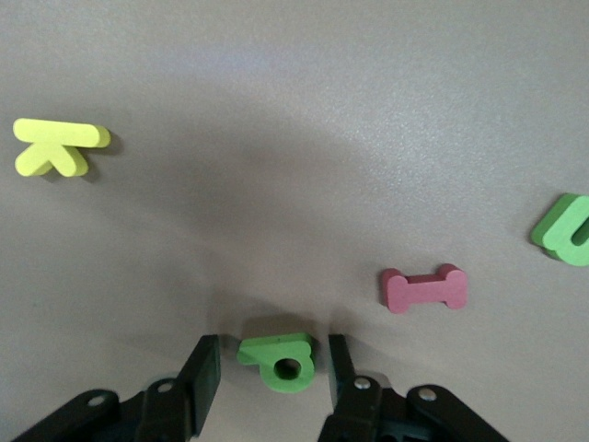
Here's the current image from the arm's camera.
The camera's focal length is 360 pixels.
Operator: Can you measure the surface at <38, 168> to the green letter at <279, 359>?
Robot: The distance is about 123 mm.
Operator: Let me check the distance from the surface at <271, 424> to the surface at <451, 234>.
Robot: Straight line: 118 mm.
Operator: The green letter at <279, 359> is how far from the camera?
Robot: 150 mm, roughly.
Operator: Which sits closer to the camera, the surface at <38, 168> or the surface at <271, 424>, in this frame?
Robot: The closer one is the surface at <38, 168>.
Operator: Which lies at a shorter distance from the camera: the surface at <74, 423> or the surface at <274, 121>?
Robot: The surface at <74, 423>, it seems.
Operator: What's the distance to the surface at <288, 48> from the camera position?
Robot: The surface at <288, 48> sits about 133 mm away.
